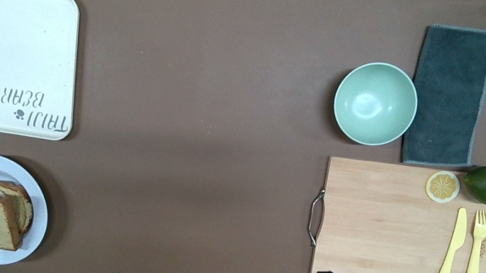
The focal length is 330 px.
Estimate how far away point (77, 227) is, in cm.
65.0
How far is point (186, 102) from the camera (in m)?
0.599
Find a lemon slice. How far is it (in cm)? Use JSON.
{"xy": [442, 187], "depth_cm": 58.1}
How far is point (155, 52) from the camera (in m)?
0.589
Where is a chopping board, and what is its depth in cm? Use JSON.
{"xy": [384, 237], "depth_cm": 60.3}
